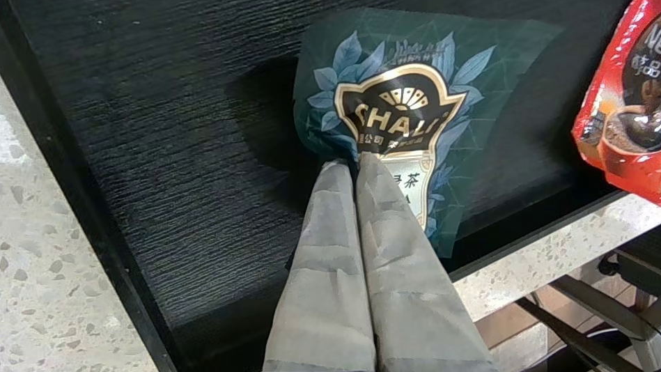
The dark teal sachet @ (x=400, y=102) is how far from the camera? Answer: 12.6 cm.
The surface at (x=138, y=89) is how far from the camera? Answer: 12.4 cm.
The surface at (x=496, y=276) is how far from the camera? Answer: 20.3 cm.
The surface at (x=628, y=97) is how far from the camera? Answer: 18.4 cm.
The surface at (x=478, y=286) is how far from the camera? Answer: 20.1 cm.
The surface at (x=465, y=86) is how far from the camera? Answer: 12.9 cm.
